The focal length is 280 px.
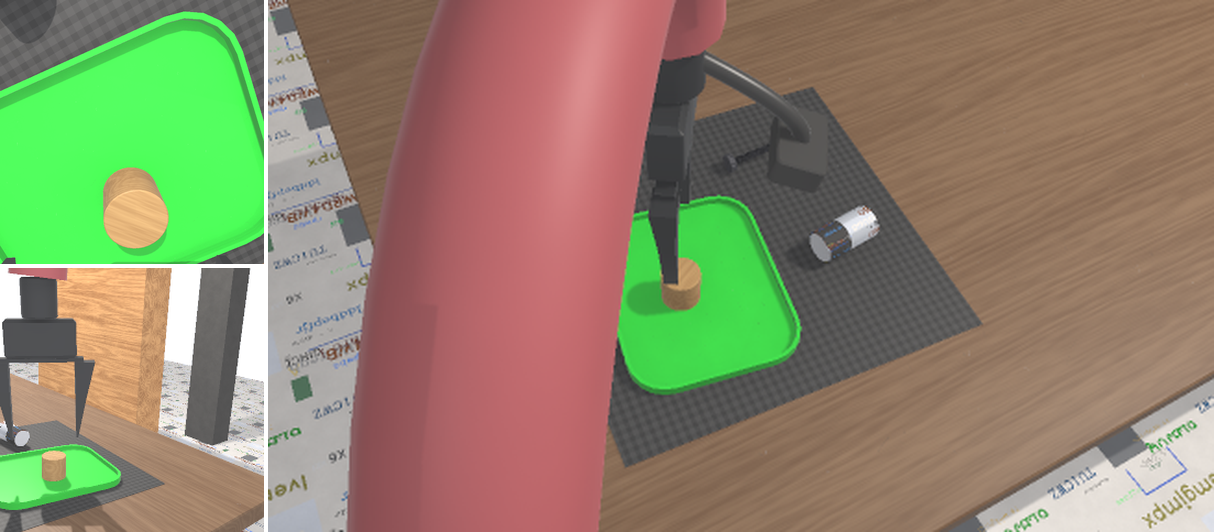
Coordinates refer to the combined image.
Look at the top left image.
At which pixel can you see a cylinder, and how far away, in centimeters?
(133, 208), 15.4 centimeters

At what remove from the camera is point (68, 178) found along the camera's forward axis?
0.182 m

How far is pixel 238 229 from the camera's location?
0.206 m

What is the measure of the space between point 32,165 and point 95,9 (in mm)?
103

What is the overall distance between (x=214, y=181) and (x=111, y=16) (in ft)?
0.411

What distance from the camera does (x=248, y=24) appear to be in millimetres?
174

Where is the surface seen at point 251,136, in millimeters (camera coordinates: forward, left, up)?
(189, -78, -3)

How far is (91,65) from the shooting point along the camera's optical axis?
16.7 centimetres

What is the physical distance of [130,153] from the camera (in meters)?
0.183

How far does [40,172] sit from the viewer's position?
0.179 meters

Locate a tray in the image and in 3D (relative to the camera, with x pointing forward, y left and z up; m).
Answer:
[108, 124], at (0.176, 0.015, 0.005)

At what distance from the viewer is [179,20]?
16.3 cm

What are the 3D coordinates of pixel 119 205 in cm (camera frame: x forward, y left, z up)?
(15.3, 0.7, -4.0)

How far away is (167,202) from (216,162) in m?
0.042

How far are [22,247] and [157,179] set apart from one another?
10.5 cm

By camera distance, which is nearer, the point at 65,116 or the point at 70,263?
the point at 65,116

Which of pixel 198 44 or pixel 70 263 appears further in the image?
pixel 70 263

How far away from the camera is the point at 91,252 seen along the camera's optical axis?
0.649ft
